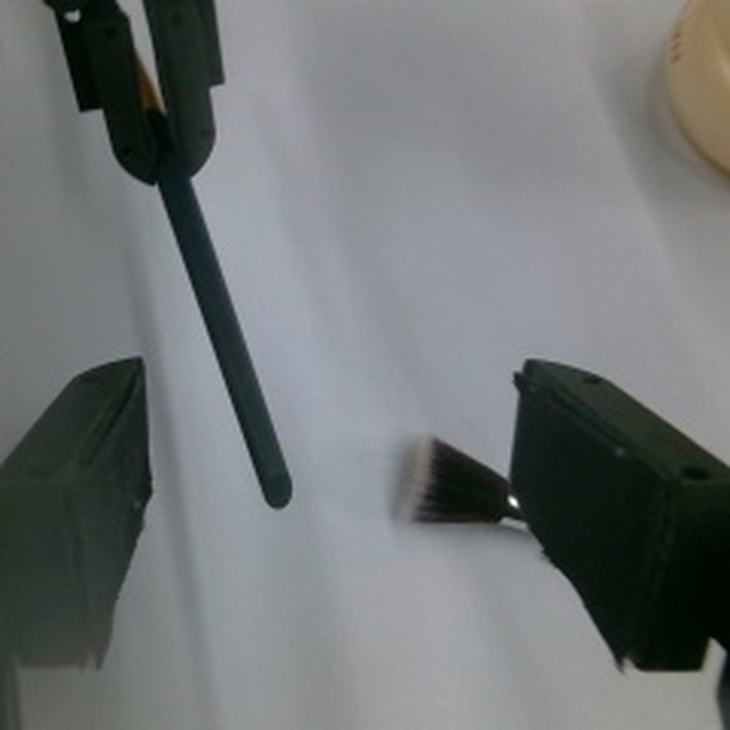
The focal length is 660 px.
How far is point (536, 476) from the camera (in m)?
0.093
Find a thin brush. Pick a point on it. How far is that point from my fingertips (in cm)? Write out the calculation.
Where the fingertips would meet: pixel (324, 401), depth ≈ 11.2 cm
Thin brush: pixel (460, 494), depth ≈ 19.7 cm
Forward = object depth − fingertip depth = 19.7 − 11.2 = 8.5 cm
Right of the fingertips ≈ 4.7 cm
Down from the fingertips ≈ 3.3 cm
Distance = √(forward² + right² + down²) = √(8.5² + 4.7² + 3.3²) = 10.3 cm
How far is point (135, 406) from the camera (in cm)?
9.1
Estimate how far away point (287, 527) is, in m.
0.209
